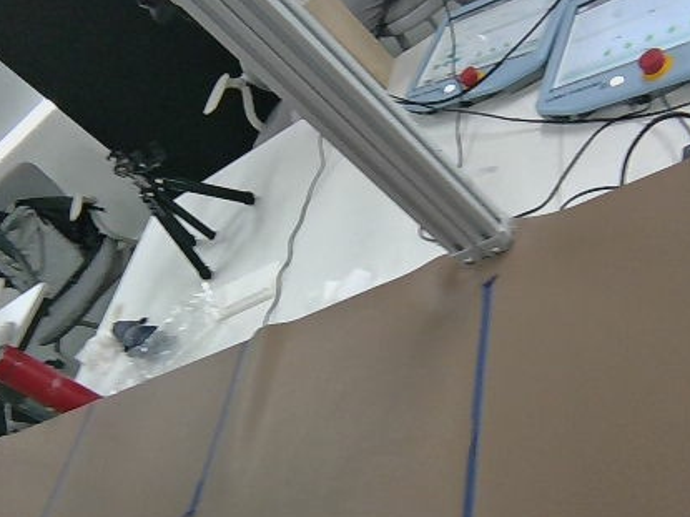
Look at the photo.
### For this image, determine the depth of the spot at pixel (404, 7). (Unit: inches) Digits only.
69.2

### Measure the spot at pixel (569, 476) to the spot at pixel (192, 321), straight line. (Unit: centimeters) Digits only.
95.2

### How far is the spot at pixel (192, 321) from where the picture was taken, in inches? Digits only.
55.4

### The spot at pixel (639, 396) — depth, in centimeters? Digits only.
56.4

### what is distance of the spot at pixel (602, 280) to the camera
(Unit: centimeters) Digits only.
65.3

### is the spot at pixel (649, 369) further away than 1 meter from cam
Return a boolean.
False

